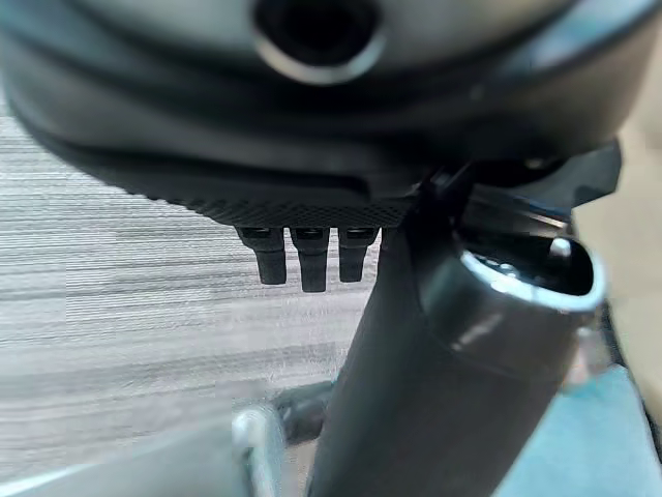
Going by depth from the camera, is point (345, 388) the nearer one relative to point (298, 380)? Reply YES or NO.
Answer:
YES.
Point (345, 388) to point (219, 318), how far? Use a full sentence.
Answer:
The estimated distance from point (219, 318) to point (345, 388) is 44.4 cm.
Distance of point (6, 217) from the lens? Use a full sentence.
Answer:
From where the picture was taken, point (6, 217) is about 47.5 cm away.
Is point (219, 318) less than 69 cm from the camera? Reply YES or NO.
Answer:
YES.
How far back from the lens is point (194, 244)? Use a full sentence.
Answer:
From the lens, point (194, 244) is about 50.1 cm away.
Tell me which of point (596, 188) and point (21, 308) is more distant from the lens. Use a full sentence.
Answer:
Of the pair point (596, 188) and point (21, 308), the one farther out is point (21, 308).
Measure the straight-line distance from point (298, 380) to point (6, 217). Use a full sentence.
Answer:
The Euclidean distance from point (298, 380) to point (6, 217) measures 51.3 cm.
